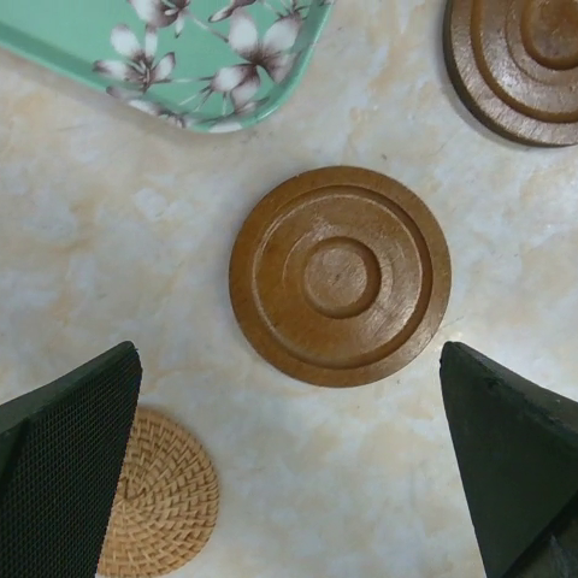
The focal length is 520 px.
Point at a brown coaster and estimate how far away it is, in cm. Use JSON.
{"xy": [338, 255], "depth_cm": 25.8}
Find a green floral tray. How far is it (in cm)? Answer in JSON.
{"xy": [200, 60], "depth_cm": 24.8}
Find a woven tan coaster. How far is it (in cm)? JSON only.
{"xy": [169, 493], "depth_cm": 28.0}
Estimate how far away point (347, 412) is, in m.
0.28
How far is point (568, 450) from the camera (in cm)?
8.1
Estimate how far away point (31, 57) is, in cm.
23.8
